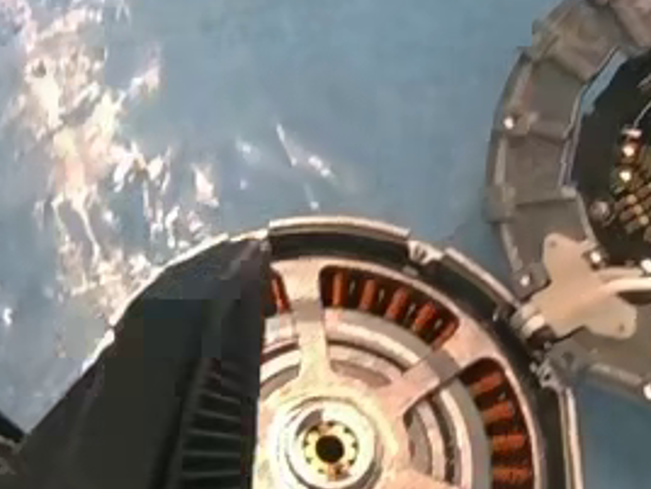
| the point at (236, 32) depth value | 24.7 centimetres. |
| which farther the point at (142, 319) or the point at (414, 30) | The point at (414, 30). |
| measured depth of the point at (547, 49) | 18.3 centimetres. |
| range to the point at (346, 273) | 18.6 centimetres. |
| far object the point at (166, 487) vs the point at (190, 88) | The point at (190, 88). |
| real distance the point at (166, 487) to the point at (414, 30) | 20.1 centimetres. |
